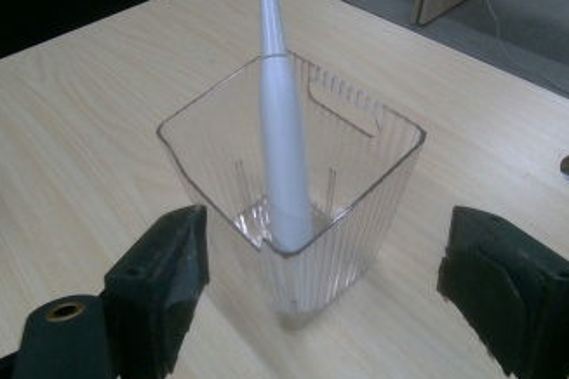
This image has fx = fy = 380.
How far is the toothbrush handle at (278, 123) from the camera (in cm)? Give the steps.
True span ≈ 2.3 cm
Edge pixels: (262, 125), (302, 122)
Span in the image = √((302 - 262)² + (125 - 122)²) = 40 px
Distance from the camera = focal length × true span / span in the image = 380 × 2.3 / 40 = 21.8 cm
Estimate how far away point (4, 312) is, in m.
0.252
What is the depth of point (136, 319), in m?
0.067
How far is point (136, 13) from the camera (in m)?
0.494
